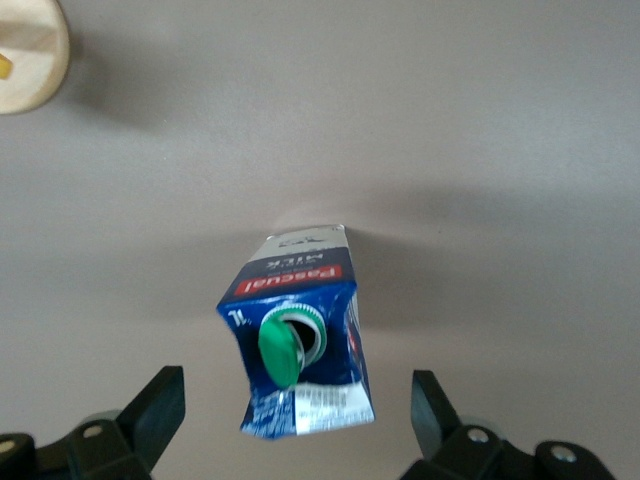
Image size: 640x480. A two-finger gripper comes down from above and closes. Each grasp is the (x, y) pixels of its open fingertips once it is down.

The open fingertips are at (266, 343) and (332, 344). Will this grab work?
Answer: No

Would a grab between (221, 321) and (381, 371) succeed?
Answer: No

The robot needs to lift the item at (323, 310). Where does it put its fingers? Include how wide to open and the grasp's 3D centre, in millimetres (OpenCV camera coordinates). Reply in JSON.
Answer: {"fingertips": [[228, 359], [380, 333]], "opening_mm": 82, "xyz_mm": [-10, 54, 206]}

